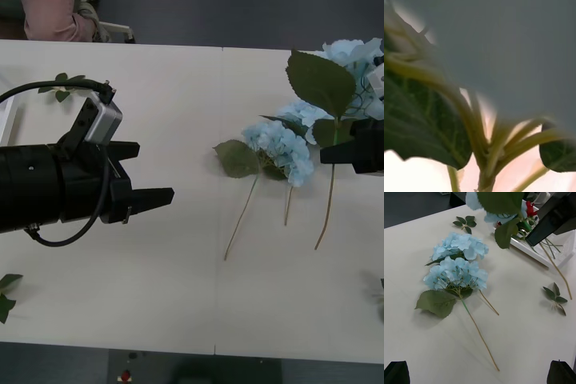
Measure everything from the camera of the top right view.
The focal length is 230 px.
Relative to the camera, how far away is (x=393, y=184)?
1.641 ft

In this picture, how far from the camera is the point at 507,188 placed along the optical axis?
0.342 meters

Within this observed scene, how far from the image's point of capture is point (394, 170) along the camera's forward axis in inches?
19.68

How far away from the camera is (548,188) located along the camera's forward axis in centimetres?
30.7

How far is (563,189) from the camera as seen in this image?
29.6 centimetres

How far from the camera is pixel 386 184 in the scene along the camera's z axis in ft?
1.688

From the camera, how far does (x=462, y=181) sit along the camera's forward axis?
1.271 ft

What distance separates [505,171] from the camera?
34.5 centimetres

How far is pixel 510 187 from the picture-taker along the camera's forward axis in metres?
0.338

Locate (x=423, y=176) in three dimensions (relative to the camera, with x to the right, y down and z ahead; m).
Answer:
(-0.114, 0.164, 0.445)
